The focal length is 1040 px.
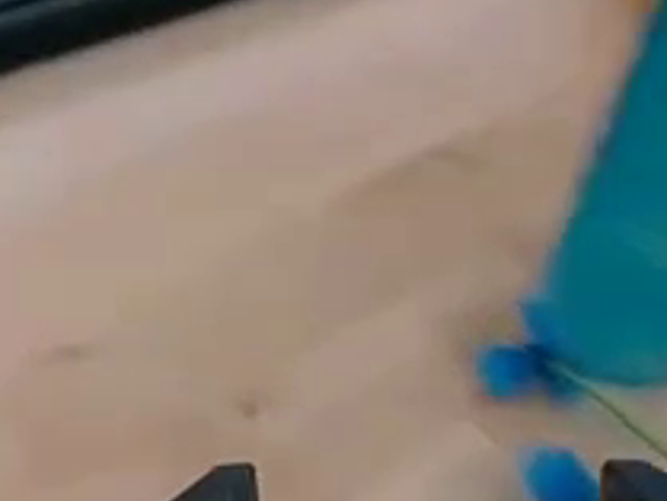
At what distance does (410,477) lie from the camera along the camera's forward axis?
27.7 centimetres

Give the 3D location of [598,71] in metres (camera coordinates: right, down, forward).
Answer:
(0.112, -0.075, 0.447)

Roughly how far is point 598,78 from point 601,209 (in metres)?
0.16

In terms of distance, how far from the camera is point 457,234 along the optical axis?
35.5cm

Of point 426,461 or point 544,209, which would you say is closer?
point 426,461

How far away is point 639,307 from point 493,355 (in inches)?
1.75

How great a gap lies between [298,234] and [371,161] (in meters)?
0.05

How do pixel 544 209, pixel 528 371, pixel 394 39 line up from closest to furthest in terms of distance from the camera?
1. pixel 528 371
2. pixel 544 209
3. pixel 394 39

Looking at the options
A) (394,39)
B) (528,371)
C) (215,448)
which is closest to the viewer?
(215,448)

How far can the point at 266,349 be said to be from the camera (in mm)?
304

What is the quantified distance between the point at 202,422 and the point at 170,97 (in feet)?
0.50

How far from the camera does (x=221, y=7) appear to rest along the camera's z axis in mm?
442

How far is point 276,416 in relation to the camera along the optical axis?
28.6 centimetres

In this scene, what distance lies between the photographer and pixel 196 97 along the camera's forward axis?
392 millimetres

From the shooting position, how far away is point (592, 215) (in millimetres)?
302

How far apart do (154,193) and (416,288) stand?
93 mm

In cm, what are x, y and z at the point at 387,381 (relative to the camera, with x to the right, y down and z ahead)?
(1.6, 3.9, 30.1)

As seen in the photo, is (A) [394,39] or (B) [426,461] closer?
(B) [426,461]

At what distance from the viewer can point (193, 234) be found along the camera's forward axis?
336 millimetres

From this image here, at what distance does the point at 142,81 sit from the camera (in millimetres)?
394

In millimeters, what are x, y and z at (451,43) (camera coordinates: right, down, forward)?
(50, -87, 448)

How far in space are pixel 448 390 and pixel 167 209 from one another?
0.11 m

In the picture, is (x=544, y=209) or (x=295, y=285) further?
(x=544, y=209)
